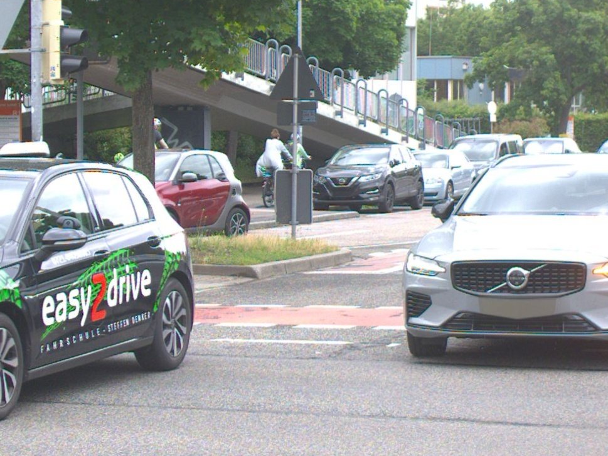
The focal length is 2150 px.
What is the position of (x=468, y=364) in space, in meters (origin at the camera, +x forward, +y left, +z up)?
(15.25, -1.16, -0.95)

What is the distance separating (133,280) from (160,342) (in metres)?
0.64

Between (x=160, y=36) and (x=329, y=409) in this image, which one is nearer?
(x=329, y=409)

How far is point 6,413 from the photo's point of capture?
12.1 m

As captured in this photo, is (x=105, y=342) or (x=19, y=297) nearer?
(x=19, y=297)

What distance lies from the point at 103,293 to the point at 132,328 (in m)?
0.55

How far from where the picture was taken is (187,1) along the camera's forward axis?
25.6 meters

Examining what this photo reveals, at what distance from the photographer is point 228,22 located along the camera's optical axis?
82.3 ft

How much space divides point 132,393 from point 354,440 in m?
2.39

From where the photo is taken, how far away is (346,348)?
1613 centimetres

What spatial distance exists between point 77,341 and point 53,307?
0.26m

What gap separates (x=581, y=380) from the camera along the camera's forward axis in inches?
556

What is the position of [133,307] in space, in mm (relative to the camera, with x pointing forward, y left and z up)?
(13452, 1067, -490)

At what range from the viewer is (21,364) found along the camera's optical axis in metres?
12.1

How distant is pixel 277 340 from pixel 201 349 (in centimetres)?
239

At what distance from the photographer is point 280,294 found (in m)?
22.6

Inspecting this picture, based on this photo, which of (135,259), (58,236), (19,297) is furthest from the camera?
(135,259)

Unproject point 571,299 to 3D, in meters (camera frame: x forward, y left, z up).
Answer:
(14.44, -1.79, -0.48)

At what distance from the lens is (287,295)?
22.1 meters

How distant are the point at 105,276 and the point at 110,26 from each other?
1259 cm

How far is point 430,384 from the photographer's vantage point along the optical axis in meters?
13.8

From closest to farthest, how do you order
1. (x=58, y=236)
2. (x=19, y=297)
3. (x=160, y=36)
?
1. (x=19, y=297)
2. (x=58, y=236)
3. (x=160, y=36)

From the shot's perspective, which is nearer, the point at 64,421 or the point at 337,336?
the point at 64,421
